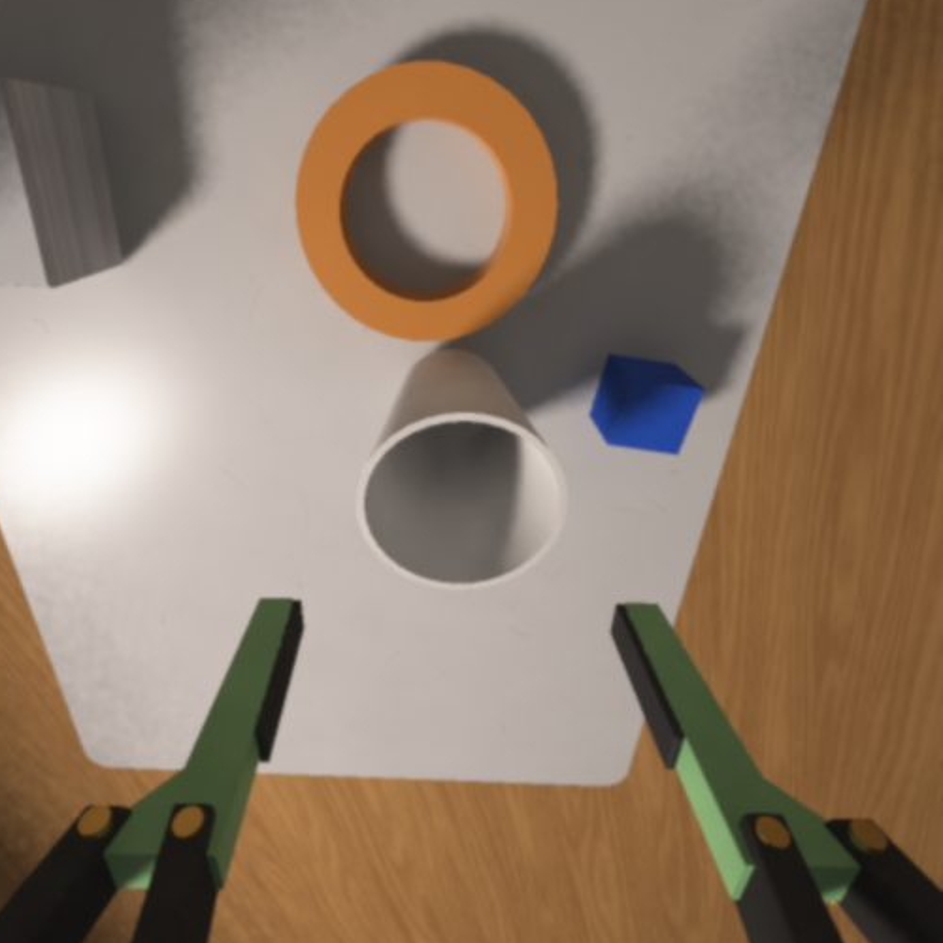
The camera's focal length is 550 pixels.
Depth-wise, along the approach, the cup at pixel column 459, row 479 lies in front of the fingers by 13.6 centimeters.
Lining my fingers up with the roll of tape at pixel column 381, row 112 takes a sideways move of 2.6 centimeters left.
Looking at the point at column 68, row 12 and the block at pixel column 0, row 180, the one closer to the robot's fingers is the block at pixel column 0, row 180.
